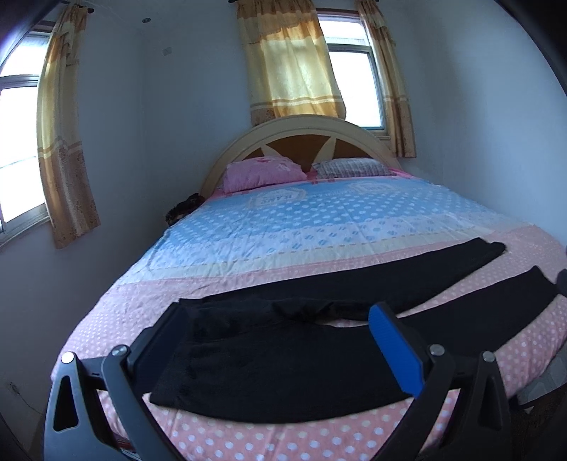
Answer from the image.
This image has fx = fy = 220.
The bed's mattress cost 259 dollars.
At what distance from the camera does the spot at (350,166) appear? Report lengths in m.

I'd estimate 1.55 meters.

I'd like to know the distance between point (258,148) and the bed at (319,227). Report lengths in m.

About 1.37 meters, straight-line.

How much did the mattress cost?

The mattress cost 259 dollars.

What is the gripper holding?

Nothing clearly visible

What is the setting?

It is a bedroom with pale walls and curtained windows.

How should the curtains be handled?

Grip gently and avoid tugging

